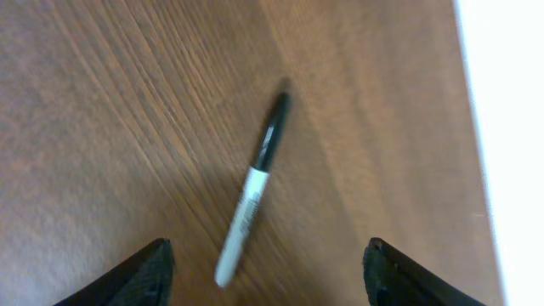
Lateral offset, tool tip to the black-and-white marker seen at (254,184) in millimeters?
left by 12

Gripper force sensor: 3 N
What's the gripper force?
The gripper force is 3 N.

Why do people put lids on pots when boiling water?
A lid traps heat, so the water boils faster.

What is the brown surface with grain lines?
It looks like a wooden tabletop.

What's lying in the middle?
It's a slim black-and-white stick that looks like a marker or pen.

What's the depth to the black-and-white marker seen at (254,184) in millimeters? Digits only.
186

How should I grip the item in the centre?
Close the fingers gently across its narrow width, near its midpoint.

